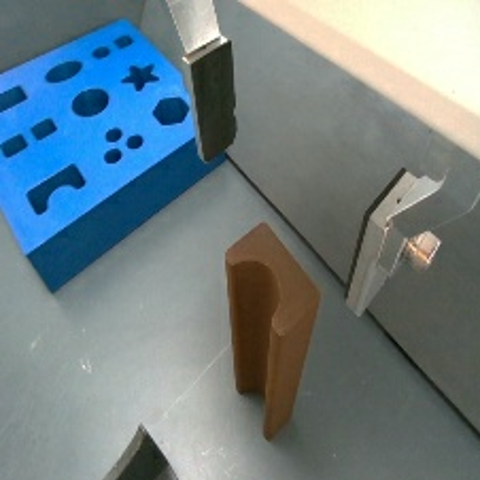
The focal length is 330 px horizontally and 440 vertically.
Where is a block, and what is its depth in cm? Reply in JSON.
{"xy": [96, 132], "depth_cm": 36.7}
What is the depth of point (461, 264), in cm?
28.3
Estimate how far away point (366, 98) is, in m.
0.325
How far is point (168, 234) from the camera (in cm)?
37.2
